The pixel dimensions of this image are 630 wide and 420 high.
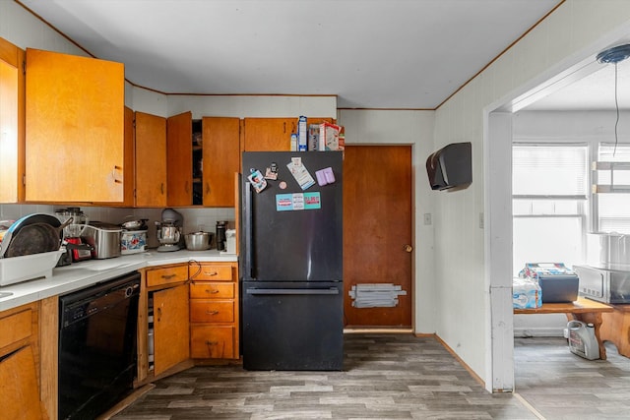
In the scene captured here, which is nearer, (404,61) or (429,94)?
(404,61)

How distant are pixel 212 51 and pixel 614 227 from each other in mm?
4020

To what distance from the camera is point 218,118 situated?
2838 millimetres

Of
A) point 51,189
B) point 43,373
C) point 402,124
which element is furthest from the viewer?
point 402,124

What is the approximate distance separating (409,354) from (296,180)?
1.83 meters

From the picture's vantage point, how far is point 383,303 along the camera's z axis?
334 centimetres

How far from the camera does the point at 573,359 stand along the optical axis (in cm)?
271

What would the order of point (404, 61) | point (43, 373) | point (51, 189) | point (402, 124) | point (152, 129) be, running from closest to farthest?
point (43, 373)
point (51, 189)
point (404, 61)
point (152, 129)
point (402, 124)

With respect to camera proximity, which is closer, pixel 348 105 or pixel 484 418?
pixel 484 418

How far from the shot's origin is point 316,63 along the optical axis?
7.48 ft

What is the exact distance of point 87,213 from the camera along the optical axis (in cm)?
247

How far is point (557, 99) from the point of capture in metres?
2.88

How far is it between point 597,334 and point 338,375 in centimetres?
229

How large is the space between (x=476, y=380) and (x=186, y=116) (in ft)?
10.4

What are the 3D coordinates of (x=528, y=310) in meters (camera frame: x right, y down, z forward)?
(1.66, 0.78, 2.46)

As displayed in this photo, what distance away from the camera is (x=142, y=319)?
2.21 metres

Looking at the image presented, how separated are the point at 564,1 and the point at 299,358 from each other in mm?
2711

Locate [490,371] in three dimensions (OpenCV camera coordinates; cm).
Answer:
(122, 112, 220)

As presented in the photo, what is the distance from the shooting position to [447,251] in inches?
115

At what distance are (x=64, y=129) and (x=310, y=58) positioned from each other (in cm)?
157

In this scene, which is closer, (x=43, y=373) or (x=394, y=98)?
(x=43, y=373)

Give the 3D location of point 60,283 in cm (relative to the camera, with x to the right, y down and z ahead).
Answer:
(-125, 36, 155)

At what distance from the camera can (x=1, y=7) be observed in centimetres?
164
